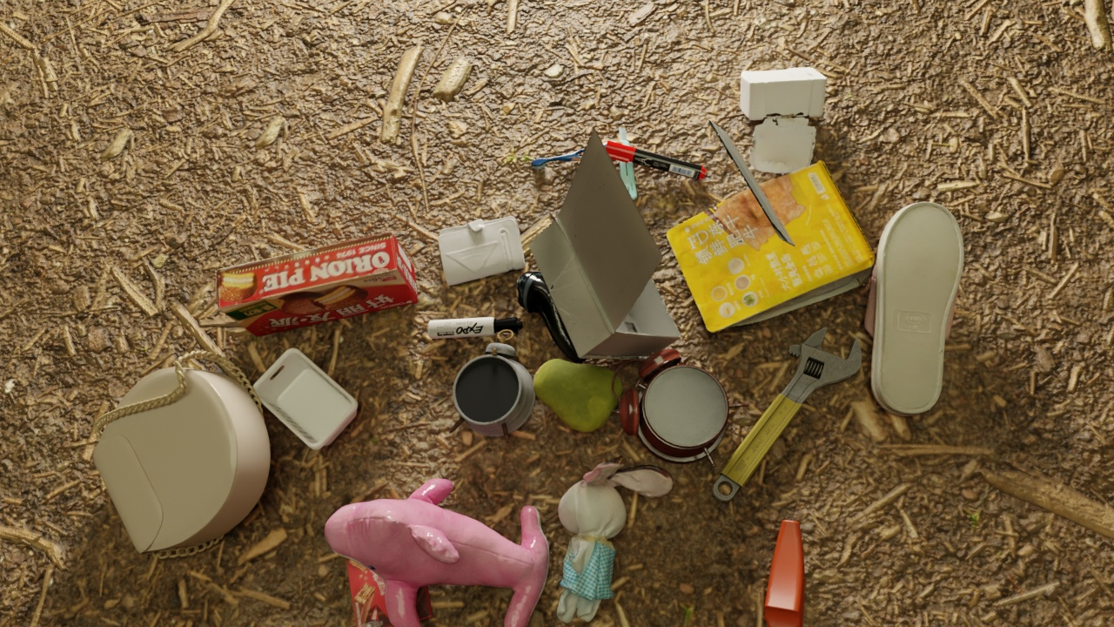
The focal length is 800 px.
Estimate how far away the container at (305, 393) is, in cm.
103.9
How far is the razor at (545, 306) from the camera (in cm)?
105.5
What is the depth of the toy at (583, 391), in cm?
100.9
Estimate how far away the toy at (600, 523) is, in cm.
94.0
